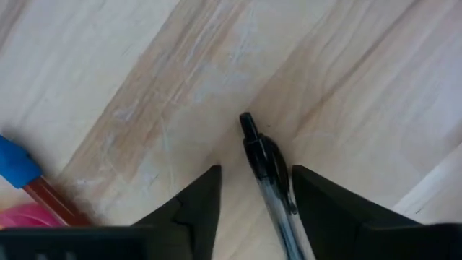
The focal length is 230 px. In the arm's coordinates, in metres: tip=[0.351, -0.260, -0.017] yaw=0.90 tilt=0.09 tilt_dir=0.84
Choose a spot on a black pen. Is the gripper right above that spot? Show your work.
Black pen: pixel (267, 170)
Going straight down, the gripper lands at: (254, 173)
Offset right in the picture ≈ 0.003 m
Offset up in the picture ≈ 0.010 m
Picture right, in the arm's axes = (cos(yaw), sin(yaw)) = (cos(0.90), sin(0.90)) = (0.622, 0.783)
Picture up, in the arm's axes = (-sin(yaw), cos(yaw)) = (-0.783, 0.622)
Move = offset right * picture right + offset up * picture up = 0.003 * (0.622, 0.783) + 0.010 * (-0.783, 0.622) = (-0.006, 0.009) m
New position = tip + move = (0.351, -0.260) + (-0.006, 0.009) = (0.345, -0.251) m
Length of the move = sqrt((-0.006)^2 + 0.009^2) = 0.011 m
Lined up (within 0.02 m)? 0.011 < 0.02, so yes
